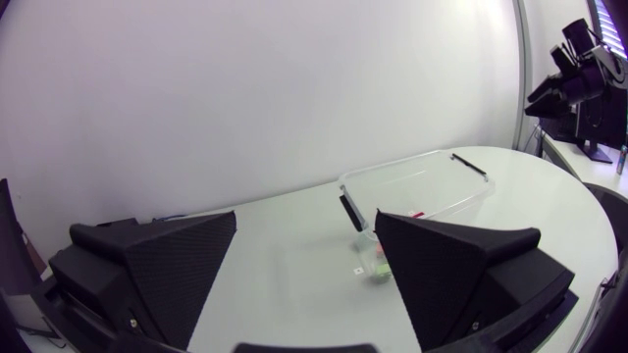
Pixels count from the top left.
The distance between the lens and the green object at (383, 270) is 0.369 m.
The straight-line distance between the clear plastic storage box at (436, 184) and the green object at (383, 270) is 0.254 m.
